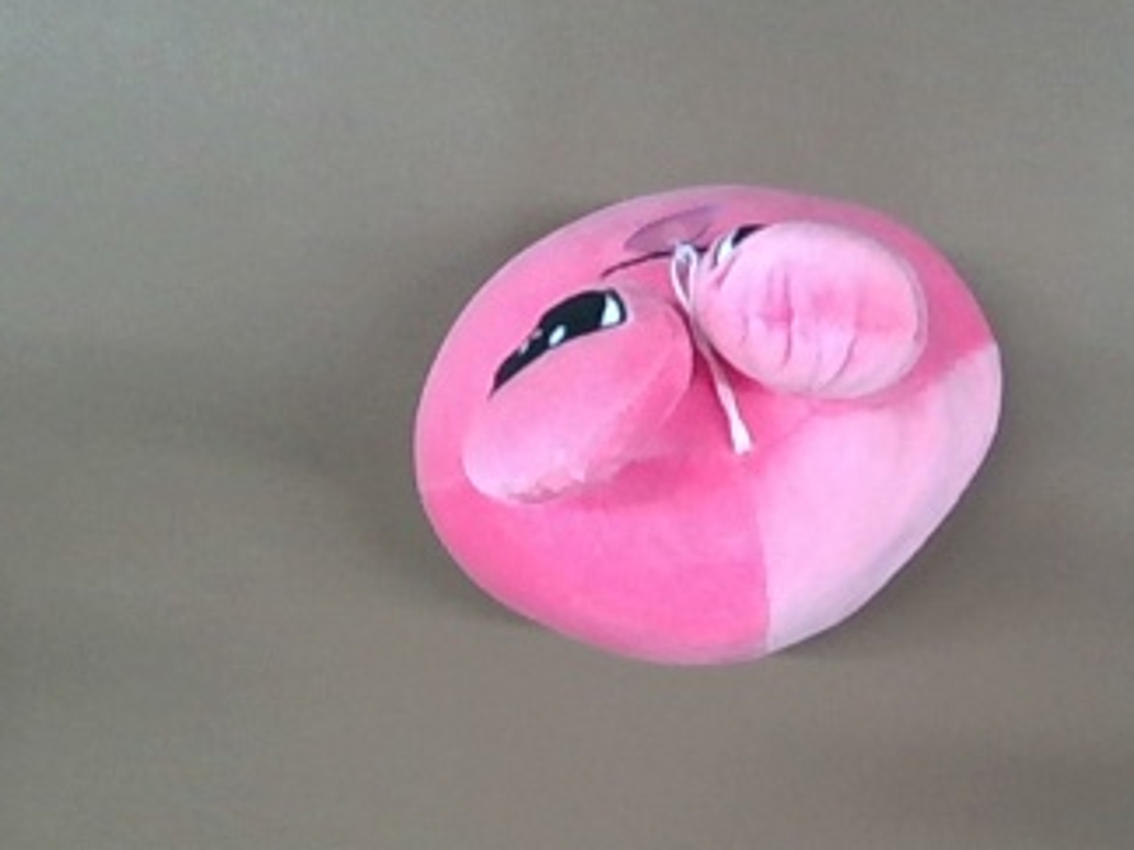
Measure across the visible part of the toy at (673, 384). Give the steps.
Real size ≈ 14.1 cm
Endpoints: (536, 247), (877, 588)
Apparent size = sqrt((877 - 536)^2 + (588 - 247)^2) = 482 px
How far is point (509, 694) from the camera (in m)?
0.529
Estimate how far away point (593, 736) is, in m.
0.535
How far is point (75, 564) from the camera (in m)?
0.511
